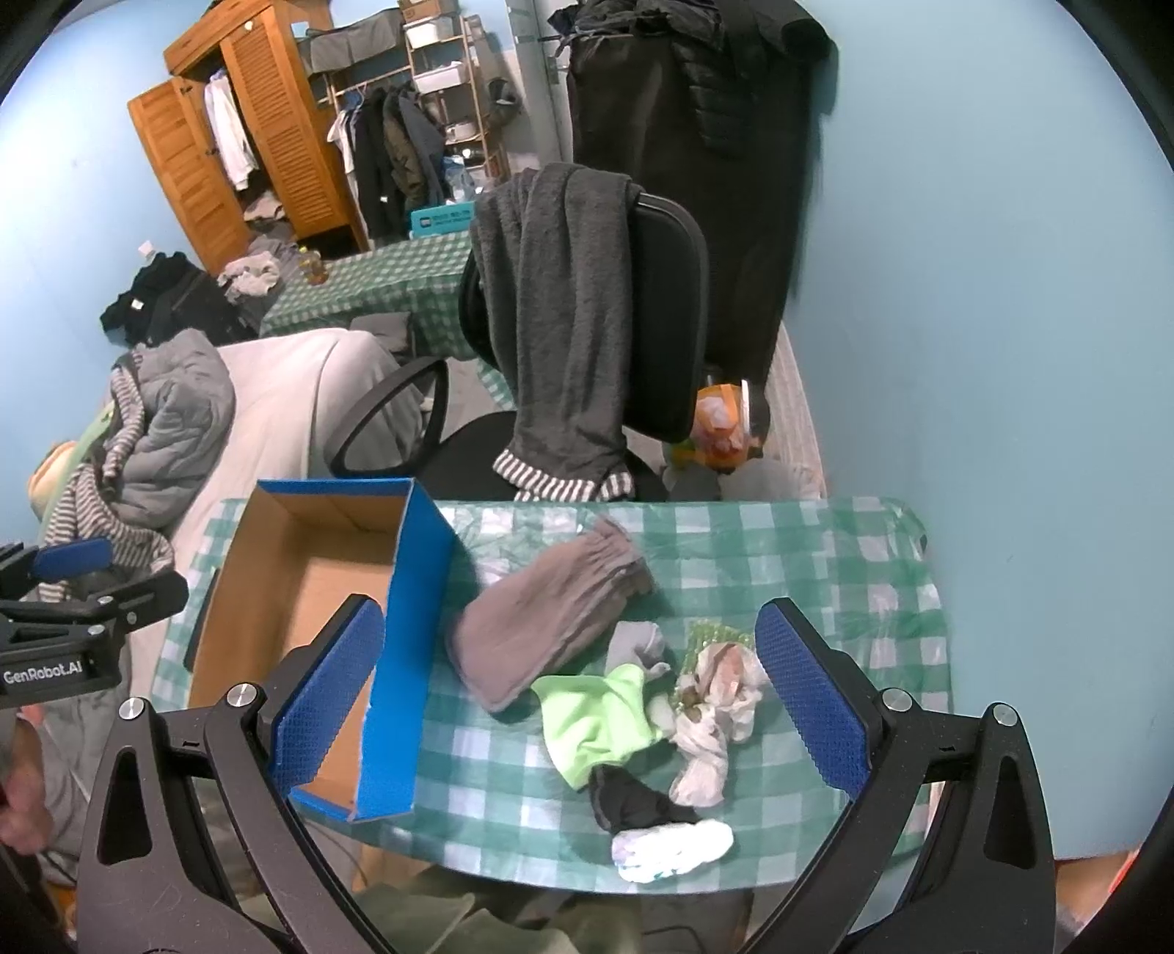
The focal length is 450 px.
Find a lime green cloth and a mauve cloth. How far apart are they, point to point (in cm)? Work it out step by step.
Lime green cloth: at (593, 717), depth ≈ 35.6 cm
Mauve cloth: at (548, 610), depth ≈ 38.9 cm
Offset across the image ≈ 9.9 cm
Depth offset = 38.9 − 35.6 = 3.3 cm
Straight-line distance = √(offset across the image² + depth offset²) = √(9.9² + 3.3²) = 10.4 cm
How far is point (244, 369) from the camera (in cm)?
121.8
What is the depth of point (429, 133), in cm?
154.6
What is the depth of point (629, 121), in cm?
69.9
